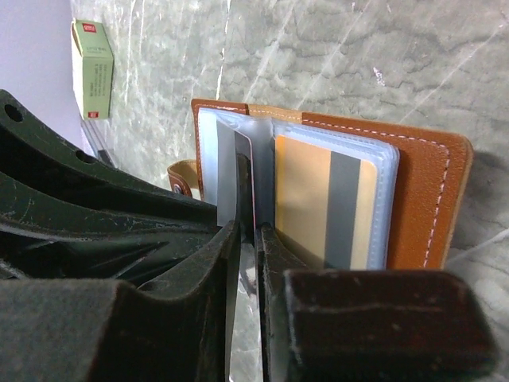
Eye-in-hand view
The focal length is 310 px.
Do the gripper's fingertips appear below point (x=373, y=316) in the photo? No.
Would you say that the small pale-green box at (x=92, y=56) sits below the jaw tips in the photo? No.
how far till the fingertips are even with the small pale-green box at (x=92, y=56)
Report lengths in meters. 0.242 m.
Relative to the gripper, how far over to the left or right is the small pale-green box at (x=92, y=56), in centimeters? Left by 18.0 cm.
